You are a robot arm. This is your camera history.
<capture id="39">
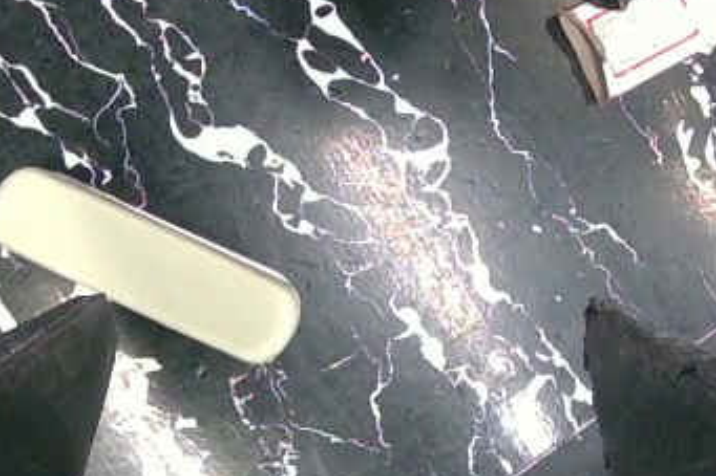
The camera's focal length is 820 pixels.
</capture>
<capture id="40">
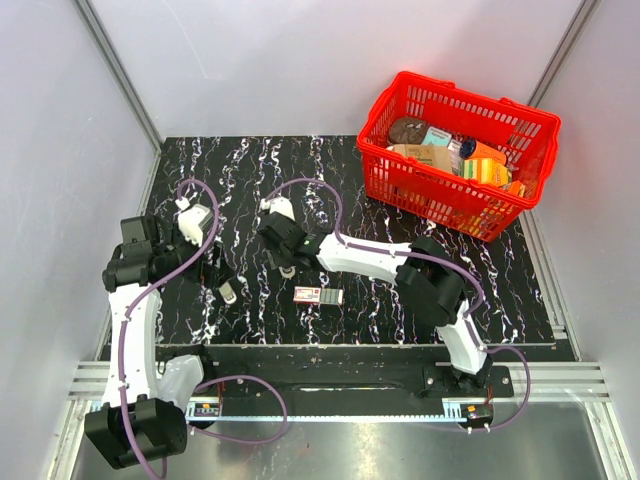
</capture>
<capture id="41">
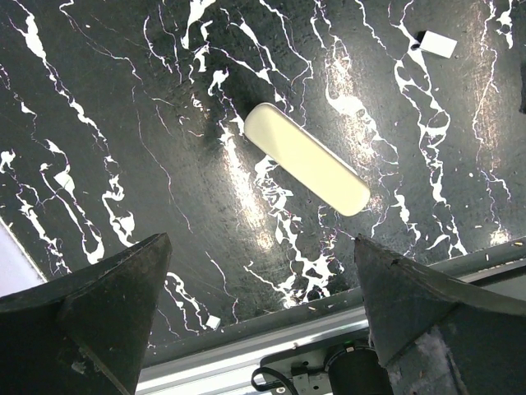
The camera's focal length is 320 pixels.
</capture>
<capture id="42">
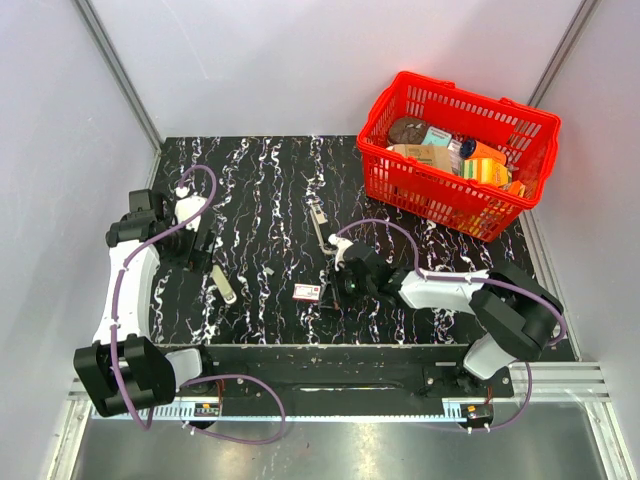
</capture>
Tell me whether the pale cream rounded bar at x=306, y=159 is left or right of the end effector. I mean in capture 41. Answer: Right.
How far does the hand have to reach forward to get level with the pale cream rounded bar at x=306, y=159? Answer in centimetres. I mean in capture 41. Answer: Approximately 8.4 cm.
